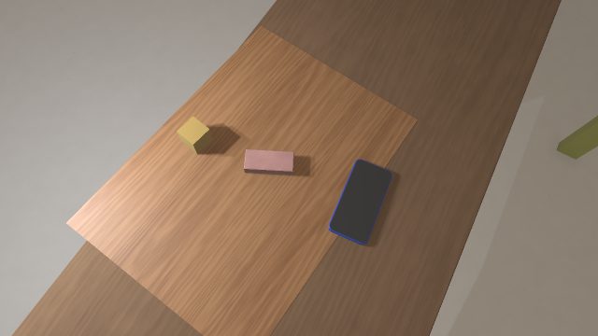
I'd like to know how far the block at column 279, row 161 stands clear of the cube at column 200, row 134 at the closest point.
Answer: 66 millimetres
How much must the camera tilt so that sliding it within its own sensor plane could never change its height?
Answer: 23 deg
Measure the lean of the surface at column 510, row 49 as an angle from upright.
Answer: 90 deg
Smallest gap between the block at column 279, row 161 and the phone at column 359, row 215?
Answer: 89 millimetres
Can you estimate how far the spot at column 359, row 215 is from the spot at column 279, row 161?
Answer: 159 millimetres
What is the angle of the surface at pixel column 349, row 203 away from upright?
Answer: 90 deg
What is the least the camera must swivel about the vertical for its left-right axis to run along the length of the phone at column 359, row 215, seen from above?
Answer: 66 deg
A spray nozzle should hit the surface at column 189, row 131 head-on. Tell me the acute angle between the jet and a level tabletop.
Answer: 90 deg
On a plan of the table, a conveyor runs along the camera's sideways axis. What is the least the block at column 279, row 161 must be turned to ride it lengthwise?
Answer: 2 deg
